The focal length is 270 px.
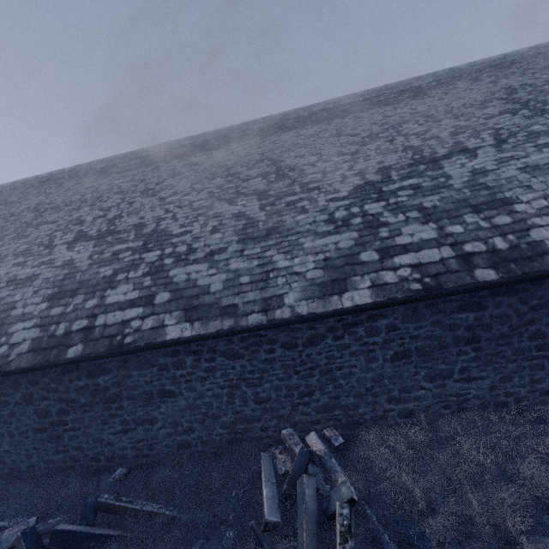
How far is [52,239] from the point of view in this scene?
8.44m

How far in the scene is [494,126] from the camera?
24.5 feet

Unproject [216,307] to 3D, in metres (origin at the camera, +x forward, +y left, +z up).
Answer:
(5.53, 1.17, -0.67)

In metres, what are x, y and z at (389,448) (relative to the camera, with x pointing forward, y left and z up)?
(4.63, -1.93, -2.93)

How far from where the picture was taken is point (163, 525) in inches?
177

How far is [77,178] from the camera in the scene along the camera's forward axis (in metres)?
11.2

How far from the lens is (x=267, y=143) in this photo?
32.7ft

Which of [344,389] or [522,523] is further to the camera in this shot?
[344,389]

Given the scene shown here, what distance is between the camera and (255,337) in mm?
5344

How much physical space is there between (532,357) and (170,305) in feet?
23.0

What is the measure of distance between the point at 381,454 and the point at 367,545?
4.53 ft

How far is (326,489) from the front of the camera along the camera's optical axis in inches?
171

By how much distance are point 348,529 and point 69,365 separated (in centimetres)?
585

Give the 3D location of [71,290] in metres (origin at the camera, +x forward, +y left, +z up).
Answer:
(6.74, 4.98, -0.39)

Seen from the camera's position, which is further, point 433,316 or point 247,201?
point 247,201

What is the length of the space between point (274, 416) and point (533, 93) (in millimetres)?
11524

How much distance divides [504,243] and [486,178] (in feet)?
6.54

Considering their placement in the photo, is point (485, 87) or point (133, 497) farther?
point (485, 87)

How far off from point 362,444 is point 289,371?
1.88 meters

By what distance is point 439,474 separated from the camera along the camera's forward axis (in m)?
4.17

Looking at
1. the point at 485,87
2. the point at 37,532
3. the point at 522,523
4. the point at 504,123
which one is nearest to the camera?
the point at 522,523

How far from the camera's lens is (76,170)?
11523mm

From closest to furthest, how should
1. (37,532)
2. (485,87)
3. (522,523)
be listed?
(522,523)
(37,532)
(485,87)
